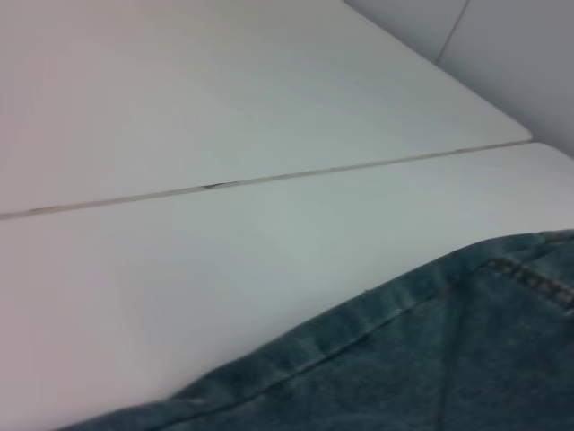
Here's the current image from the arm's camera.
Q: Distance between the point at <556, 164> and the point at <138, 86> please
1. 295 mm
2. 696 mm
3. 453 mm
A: 3.
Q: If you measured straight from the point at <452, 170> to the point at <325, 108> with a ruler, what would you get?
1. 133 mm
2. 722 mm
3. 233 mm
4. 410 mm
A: 1.
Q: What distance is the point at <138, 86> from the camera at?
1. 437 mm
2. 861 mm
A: 1.
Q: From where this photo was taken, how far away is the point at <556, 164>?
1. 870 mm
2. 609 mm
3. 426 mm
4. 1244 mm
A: 2.
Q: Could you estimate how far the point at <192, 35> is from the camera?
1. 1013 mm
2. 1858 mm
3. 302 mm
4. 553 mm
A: 4.
